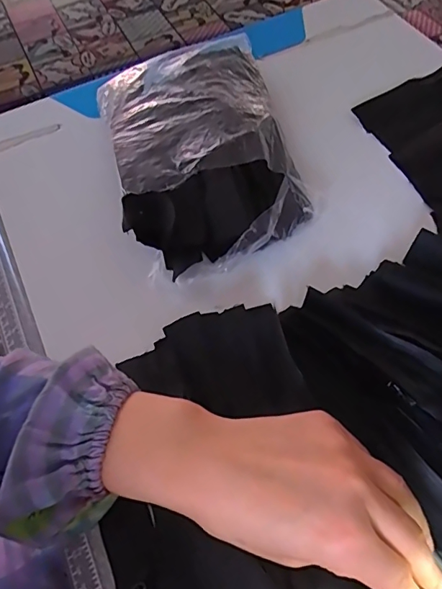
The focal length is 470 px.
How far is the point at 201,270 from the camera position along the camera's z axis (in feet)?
1.233

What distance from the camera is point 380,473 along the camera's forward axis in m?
0.257

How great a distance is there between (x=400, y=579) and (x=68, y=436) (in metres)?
0.186

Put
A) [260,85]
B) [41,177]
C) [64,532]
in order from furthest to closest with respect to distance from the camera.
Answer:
[41,177]
[260,85]
[64,532]

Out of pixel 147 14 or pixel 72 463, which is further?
pixel 147 14

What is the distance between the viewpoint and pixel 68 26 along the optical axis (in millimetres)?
625

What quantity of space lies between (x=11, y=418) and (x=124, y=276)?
35.3cm

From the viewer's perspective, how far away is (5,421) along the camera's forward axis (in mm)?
271

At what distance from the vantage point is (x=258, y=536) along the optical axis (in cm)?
23.6

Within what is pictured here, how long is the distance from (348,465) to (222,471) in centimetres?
6.5

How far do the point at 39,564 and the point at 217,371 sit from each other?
261 millimetres

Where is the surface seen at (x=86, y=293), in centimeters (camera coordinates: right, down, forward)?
(-17.3, -0.1, 60.5)

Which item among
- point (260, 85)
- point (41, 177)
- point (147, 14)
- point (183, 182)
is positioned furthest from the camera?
point (147, 14)

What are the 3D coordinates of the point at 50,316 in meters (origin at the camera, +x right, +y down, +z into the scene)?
(-0.218, 0.028, 0.600)

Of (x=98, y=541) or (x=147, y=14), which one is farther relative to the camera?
(x=147, y=14)

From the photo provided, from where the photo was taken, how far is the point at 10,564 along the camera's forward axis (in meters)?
0.418

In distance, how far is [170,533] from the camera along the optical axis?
0.907ft

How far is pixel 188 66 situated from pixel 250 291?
253 millimetres

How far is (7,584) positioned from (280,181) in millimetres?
417

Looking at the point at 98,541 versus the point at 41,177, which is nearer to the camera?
the point at 98,541

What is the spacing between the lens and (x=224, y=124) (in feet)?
1.352

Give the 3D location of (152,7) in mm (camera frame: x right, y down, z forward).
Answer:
(-92, -385, 632)

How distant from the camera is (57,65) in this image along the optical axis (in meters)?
0.566
